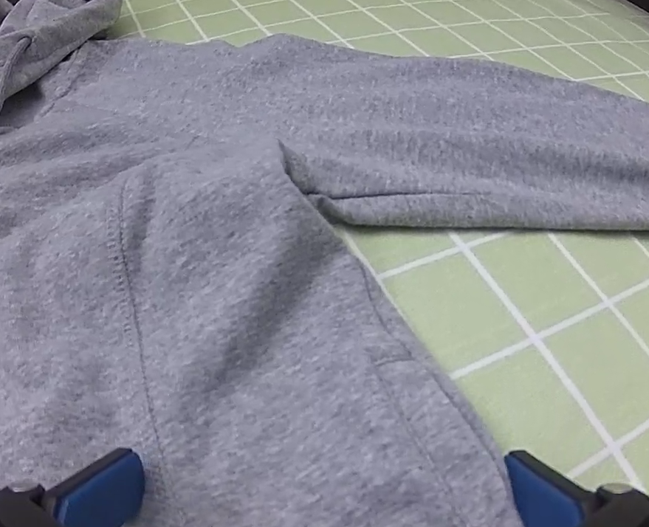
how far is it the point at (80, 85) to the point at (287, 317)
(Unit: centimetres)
Roughly 22.2 cm.
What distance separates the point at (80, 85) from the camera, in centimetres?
Roughly 29.5 cm.
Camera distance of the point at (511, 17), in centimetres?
Roughly 37.7 cm.
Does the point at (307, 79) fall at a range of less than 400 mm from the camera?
Yes.
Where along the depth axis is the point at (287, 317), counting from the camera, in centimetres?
Roughly 17.1 cm.
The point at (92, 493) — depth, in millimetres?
Roughly 98 mm.
